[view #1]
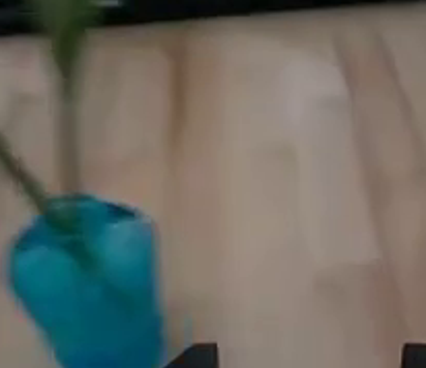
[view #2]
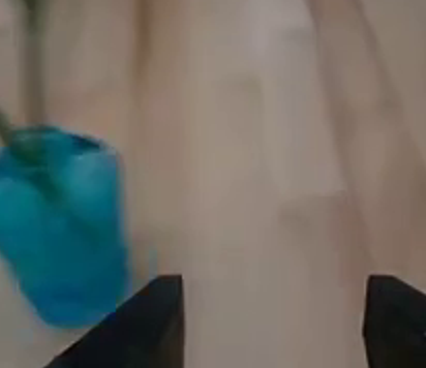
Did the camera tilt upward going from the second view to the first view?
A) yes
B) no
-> A) yes
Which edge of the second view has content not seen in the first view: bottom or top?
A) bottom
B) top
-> A) bottom
